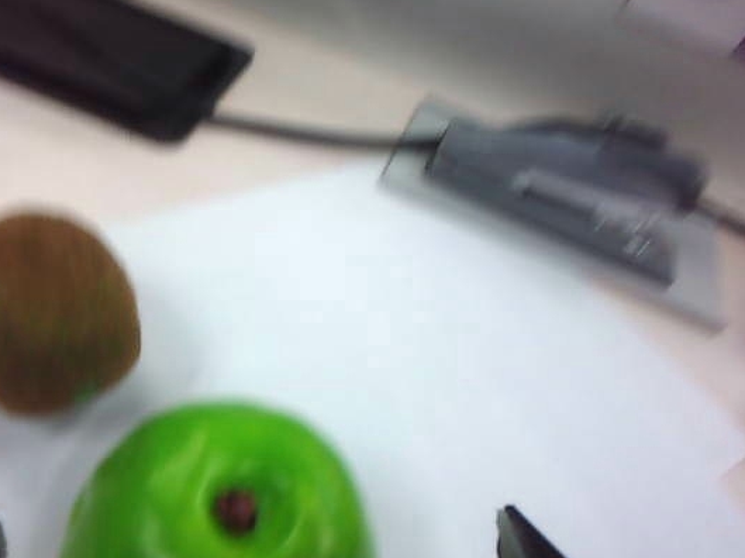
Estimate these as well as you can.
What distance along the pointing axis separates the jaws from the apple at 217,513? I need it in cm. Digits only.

2.5

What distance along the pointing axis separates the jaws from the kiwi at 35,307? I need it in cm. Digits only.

8.9

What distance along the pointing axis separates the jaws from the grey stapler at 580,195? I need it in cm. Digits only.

23.3

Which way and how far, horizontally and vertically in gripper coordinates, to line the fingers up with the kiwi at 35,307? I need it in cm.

left by 7.2; down by 2.7

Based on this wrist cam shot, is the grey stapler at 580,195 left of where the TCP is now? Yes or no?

No.

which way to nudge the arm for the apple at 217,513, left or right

left

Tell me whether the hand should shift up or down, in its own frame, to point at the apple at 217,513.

down

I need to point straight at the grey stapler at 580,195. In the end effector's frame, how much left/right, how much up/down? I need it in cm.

right by 14.1; down by 5.7

